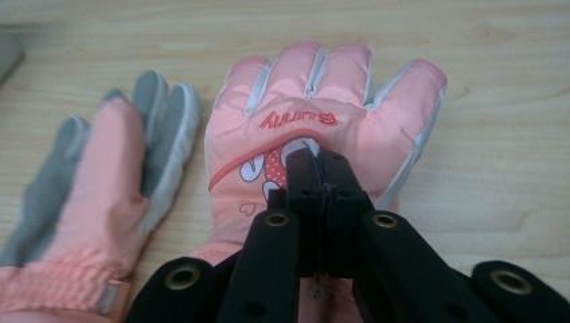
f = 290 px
i need the depth for the spot at pixel 88,159
(Unit: mm) No need to be exact.
Answer:
around 166 millimetres
Let me know the depth of the spot at pixel 468,214. (Unit: mm) No need to be exact.
Answer:
around 170 millimetres
What depth does the camera see the spot at pixel 132,202 at in mm? No need to be exact.
Answer:
around 165 millimetres
Say the depth of the spot at pixel 55,201. (Unit: mm) No need to be exact.
Answer:
around 191 millimetres
Give me the depth of the spot at pixel 178,96. (Unit: mm) No need to be exact.
Answer:
around 208 millimetres
